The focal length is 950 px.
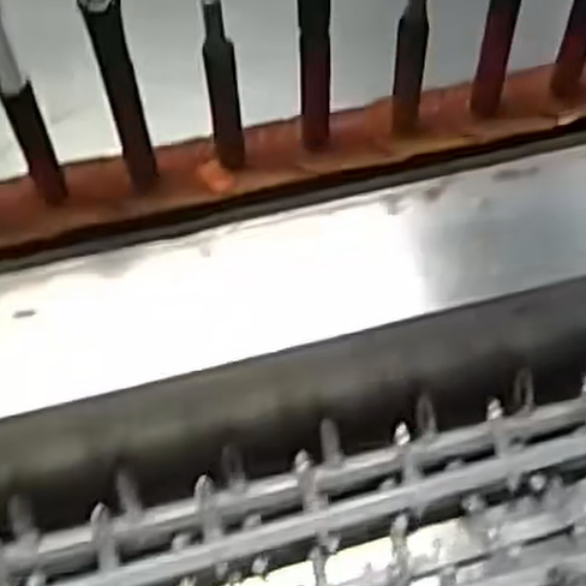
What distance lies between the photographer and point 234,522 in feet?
2.07

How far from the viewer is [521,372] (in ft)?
2.06

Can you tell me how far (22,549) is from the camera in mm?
603

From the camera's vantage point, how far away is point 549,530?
0.64 m

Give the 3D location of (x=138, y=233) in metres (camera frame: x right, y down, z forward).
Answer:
(-0.089, -0.035, 0.547)

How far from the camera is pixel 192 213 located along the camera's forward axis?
0.55 metres

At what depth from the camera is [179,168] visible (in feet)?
1.76

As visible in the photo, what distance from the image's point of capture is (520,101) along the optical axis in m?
0.57

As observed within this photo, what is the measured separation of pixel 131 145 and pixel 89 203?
0.05m

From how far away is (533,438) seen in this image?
2.084 feet

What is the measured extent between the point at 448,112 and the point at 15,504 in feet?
1.16

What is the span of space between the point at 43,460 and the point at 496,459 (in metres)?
0.29

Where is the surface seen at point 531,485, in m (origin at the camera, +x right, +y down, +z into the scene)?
(0.156, 0.124, 0.634)

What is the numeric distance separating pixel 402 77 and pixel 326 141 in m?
0.06

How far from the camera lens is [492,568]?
0.63m

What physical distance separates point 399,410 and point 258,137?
0.663 ft

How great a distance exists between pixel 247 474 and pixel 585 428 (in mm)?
225

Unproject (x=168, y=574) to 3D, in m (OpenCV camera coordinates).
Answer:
(-0.076, 0.171, 0.609)
